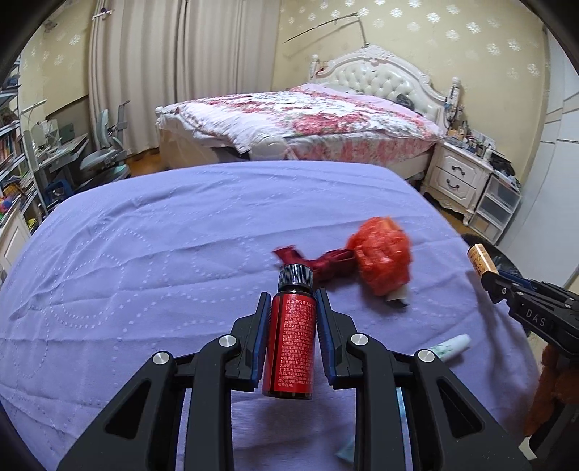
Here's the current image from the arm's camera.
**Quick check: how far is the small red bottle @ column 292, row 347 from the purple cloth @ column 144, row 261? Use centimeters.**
About 18.2 cm.

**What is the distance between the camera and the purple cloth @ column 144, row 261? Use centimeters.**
About 19.0 cm.

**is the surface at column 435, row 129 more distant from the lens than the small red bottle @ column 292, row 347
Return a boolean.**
True

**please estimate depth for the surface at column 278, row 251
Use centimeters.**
About 19.7 cm.

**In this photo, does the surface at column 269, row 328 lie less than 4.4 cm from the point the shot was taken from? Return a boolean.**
False

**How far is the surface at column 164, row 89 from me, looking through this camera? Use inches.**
About 69.4 in.

